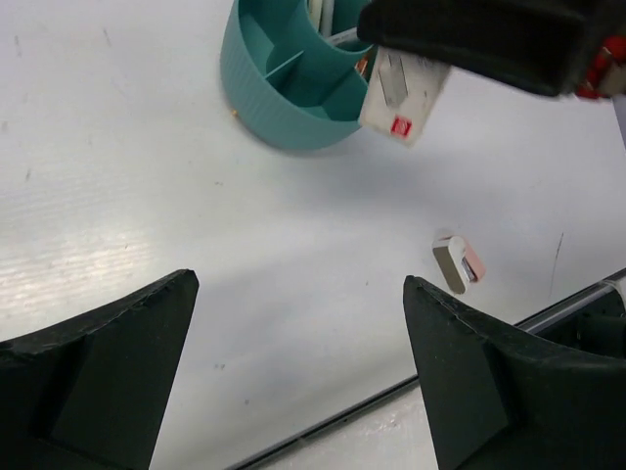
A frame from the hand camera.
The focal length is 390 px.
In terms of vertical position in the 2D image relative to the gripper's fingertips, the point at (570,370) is further down.
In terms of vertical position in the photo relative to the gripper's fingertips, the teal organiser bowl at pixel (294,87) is further up.
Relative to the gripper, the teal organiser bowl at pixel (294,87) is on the left.
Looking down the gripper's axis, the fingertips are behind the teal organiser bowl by 22.8 cm.
